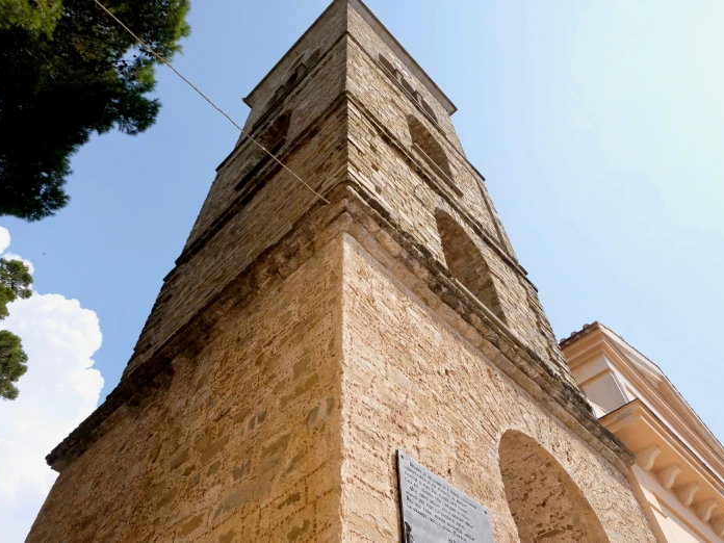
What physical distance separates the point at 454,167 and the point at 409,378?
19.6 feet

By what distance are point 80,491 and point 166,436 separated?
4.36 feet

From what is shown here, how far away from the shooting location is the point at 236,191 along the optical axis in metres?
7.06

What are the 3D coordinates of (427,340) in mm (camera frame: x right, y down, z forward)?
(420, 448, 3567)

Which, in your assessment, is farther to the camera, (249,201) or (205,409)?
(249,201)

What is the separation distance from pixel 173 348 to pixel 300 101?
4697 millimetres

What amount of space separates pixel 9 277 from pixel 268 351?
795 centimetres

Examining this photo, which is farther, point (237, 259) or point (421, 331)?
point (237, 259)

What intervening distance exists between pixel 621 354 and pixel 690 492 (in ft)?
9.52

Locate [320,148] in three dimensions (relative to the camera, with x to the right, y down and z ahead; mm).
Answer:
(-395, -1182, 5244)

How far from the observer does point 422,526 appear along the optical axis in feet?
7.85

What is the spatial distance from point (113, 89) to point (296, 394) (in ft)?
14.4

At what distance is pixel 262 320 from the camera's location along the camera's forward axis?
371cm

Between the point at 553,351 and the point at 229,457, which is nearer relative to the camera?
the point at 229,457

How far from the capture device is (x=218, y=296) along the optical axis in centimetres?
423

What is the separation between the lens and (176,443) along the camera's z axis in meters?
3.66

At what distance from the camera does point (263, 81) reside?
1222cm

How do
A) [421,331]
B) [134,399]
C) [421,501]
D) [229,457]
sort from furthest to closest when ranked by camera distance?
1. [134,399]
2. [421,331]
3. [229,457]
4. [421,501]

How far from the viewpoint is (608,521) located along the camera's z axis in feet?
13.5

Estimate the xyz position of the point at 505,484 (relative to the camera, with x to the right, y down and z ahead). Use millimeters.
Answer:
(1123, 1673, 4348)

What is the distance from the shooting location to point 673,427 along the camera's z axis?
8.52m

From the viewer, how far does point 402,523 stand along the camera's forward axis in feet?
7.58

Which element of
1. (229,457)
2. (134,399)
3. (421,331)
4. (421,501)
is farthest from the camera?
(134,399)
